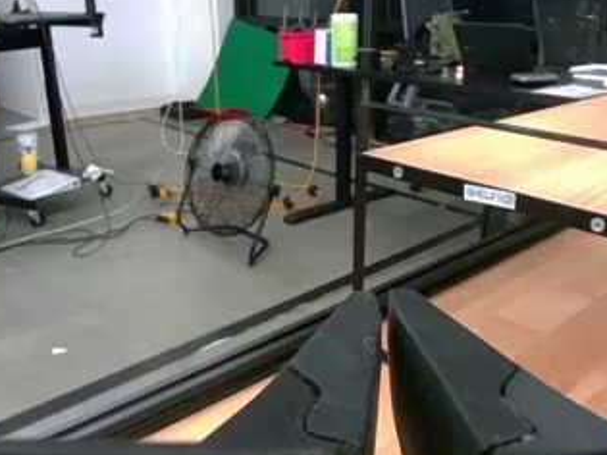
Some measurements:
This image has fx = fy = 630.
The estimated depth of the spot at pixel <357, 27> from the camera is 280 cm.
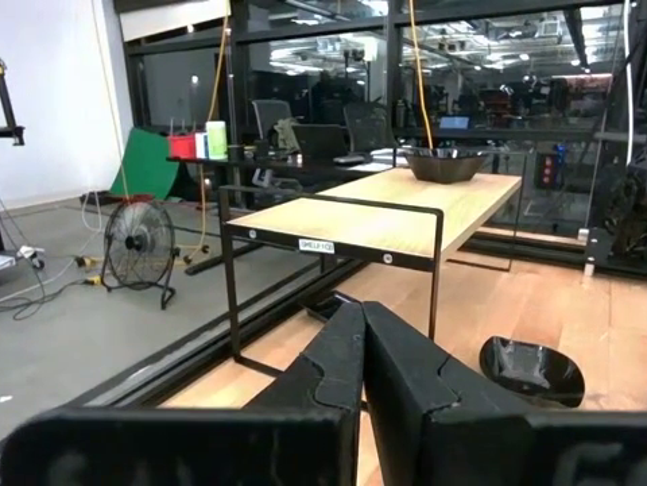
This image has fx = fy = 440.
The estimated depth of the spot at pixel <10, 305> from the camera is 270 cm.
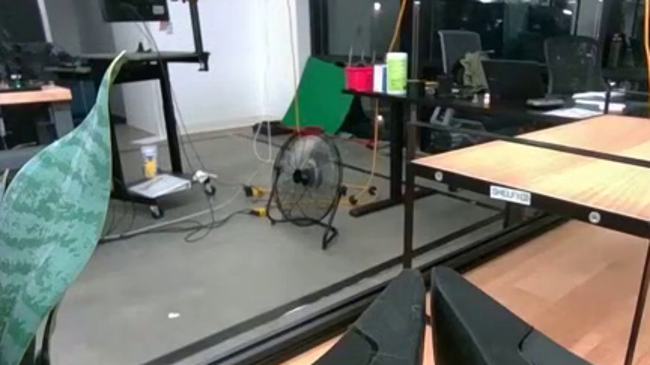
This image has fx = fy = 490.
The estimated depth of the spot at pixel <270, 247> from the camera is 288 cm.
